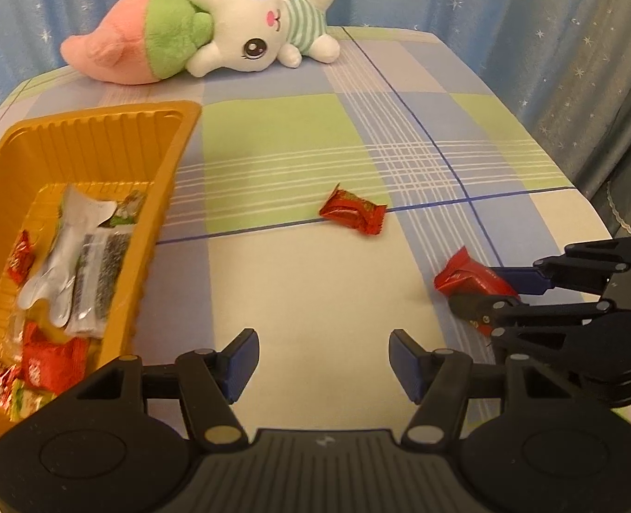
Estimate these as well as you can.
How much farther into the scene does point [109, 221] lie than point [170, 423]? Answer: 6.3 centimeters.
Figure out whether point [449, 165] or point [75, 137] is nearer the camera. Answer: Point [75, 137].
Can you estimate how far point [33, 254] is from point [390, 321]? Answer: 28.4 centimeters.
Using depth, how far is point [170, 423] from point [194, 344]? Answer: 5.3 centimeters.
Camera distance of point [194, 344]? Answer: 20.4 centimeters.
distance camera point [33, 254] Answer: 21.4 centimeters.
